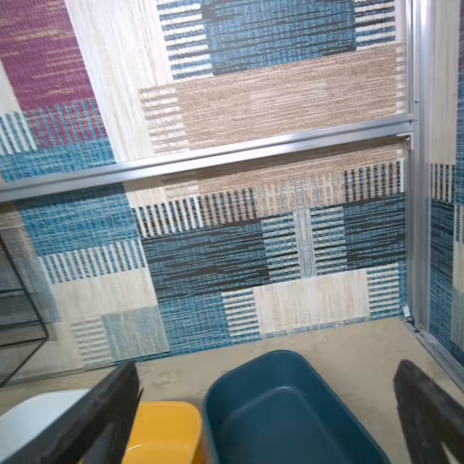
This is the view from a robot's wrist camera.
shift to point the jaws at the blue tub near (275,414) - Right: 1.6 centimetres, down: 33.2 centimetres.
measured depth of the blue tub - 40.1 centimetres.
